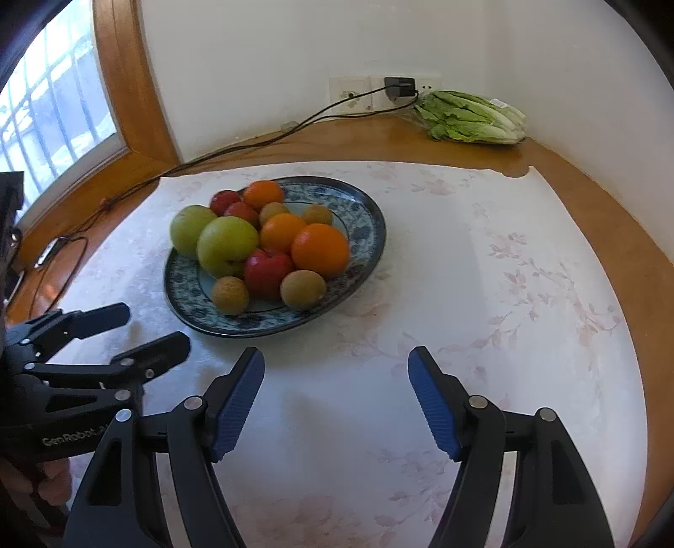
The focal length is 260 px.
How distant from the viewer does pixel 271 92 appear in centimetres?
39.6

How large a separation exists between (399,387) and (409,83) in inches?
20.47

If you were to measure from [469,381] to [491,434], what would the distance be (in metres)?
0.07

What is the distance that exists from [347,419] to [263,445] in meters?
0.04

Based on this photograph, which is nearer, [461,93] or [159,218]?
[159,218]

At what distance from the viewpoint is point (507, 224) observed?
195 mm

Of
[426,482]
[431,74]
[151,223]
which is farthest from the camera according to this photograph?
[431,74]

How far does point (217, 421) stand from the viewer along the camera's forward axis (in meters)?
0.07

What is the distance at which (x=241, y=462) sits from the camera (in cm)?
10.4

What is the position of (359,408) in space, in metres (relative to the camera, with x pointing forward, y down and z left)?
(0.120, 0.061, -0.011)

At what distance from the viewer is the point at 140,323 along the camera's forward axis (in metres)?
0.17

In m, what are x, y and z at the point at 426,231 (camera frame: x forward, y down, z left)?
(0.198, -0.044, -0.072)

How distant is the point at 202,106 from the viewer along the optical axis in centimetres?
36.3

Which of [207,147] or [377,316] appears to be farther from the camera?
[207,147]

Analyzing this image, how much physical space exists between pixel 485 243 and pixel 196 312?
0.723 feet

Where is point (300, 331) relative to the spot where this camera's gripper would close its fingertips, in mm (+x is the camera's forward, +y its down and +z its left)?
(23, -10, 23)

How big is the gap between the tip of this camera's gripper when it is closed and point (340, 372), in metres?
0.01

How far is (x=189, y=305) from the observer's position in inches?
6.21

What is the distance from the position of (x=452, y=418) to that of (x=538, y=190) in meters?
0.30

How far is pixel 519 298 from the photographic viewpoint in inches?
5.75

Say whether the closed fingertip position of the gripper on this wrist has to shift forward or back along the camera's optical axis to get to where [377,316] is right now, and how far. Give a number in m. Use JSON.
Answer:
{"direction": "forward", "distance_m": 0.024}

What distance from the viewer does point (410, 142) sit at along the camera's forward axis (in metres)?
0.35

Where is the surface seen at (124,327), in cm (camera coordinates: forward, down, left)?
(16.4, 3.5, 18.1)

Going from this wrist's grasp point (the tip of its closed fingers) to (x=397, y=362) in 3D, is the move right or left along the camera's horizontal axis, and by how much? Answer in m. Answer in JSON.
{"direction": "right", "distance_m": 0.031}

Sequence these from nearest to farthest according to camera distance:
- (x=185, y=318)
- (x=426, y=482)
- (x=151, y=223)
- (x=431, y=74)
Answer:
(x=426, y=482) < (x=185, y=318) < (x=151, y=223) < (x=431, y=74)

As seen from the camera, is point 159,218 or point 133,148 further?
point 133,148

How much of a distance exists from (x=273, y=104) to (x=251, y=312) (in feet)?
1.52
